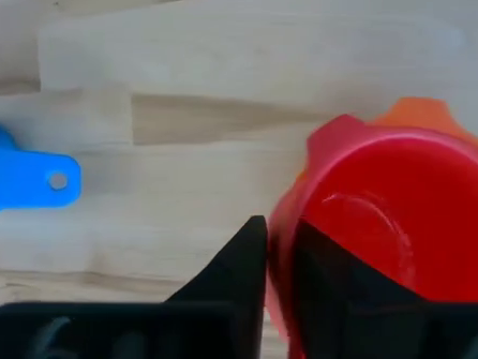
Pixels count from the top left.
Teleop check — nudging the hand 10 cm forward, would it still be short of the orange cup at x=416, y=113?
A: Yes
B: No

B

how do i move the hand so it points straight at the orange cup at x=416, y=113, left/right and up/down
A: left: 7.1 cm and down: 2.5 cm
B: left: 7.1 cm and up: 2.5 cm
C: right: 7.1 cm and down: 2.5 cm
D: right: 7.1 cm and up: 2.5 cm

D

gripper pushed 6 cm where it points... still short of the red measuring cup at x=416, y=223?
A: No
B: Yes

A

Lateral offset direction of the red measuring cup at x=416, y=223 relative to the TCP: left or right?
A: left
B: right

B

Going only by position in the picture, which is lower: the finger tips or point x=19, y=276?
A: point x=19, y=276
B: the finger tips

A

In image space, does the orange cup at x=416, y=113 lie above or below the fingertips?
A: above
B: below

A

